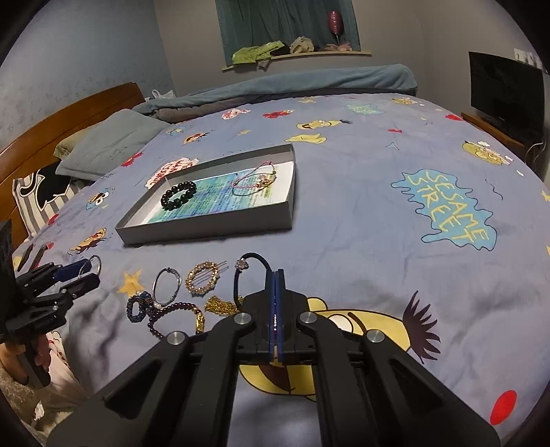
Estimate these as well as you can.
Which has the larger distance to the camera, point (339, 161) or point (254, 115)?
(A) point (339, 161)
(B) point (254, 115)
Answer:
B
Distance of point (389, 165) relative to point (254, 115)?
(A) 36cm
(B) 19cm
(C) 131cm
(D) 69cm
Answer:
D
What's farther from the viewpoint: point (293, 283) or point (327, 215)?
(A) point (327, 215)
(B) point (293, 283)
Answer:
A
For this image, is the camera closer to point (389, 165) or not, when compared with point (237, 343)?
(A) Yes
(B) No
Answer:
B
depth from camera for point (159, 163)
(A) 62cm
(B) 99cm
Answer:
A
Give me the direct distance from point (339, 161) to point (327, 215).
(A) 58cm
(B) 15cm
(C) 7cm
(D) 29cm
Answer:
B
